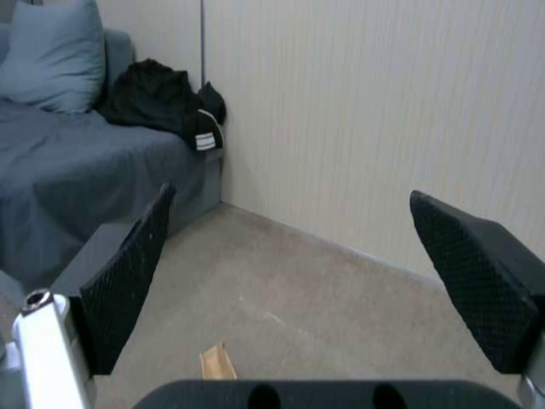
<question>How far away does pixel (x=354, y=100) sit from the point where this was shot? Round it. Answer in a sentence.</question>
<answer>The camera sees pixel (x=354, y=100) at a depth of 90 centimetres.</answer>
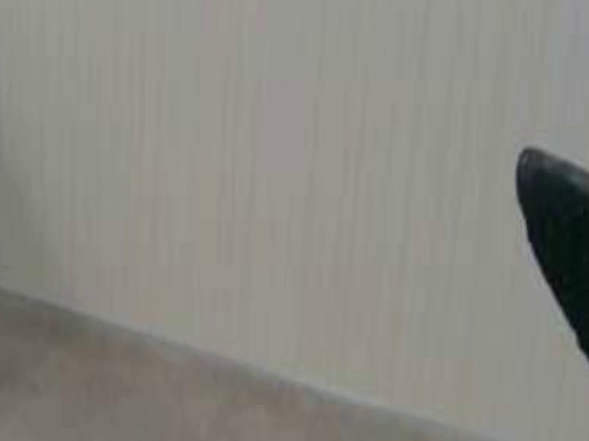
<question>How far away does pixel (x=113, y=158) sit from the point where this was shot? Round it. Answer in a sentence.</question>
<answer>The camera sees pixel (x=113, y=158) at a depth of 113 centimetres.</answer>
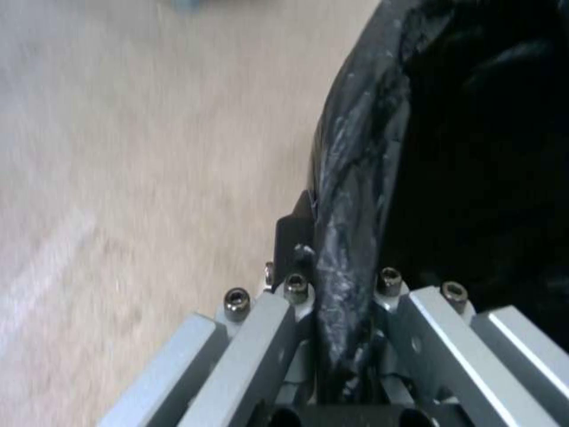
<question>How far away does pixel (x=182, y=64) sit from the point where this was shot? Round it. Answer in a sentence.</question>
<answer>The camera sees pixel (x=182, y=64) at a depth of 50 centimetres.</answer>
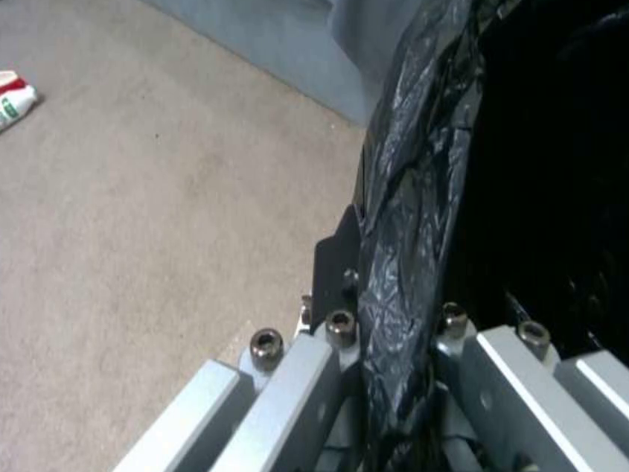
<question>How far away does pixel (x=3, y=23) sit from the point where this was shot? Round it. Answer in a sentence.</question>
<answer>The camera sees pixel (x=3, y=23) at a depth of 122 centimetres.</answer>
